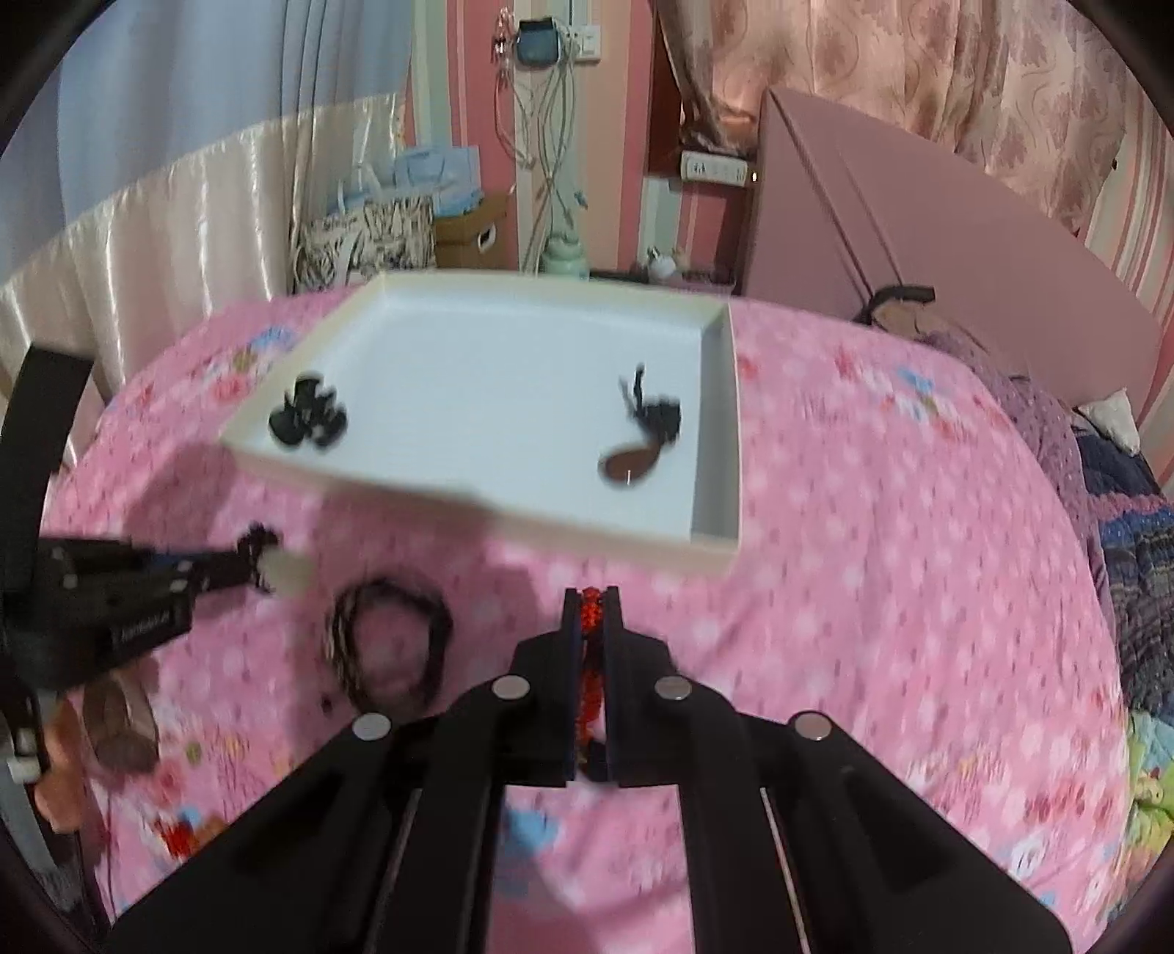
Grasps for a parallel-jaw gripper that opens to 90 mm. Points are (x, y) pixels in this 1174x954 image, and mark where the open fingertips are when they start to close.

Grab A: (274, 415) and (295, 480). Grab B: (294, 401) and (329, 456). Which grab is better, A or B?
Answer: B

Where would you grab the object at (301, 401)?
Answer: [[258, 433], [364, 416]]

